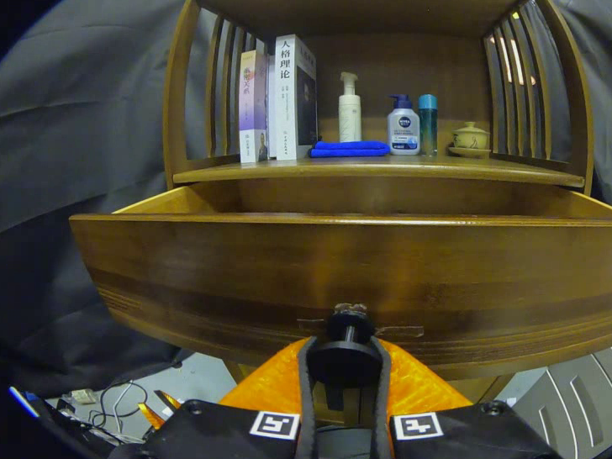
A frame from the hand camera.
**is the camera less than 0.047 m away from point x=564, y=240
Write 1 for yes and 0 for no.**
0

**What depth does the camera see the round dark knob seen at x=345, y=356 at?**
roughly 0.110 m

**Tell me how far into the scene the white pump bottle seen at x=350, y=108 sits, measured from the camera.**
roughly 0.470 m

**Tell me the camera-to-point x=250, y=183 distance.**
roughly 0.445 m

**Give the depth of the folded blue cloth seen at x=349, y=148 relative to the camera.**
roughly 0.442 m

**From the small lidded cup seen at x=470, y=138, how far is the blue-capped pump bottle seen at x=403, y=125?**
roughly 0.135 m

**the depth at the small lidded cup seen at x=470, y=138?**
roughly 0.430 m

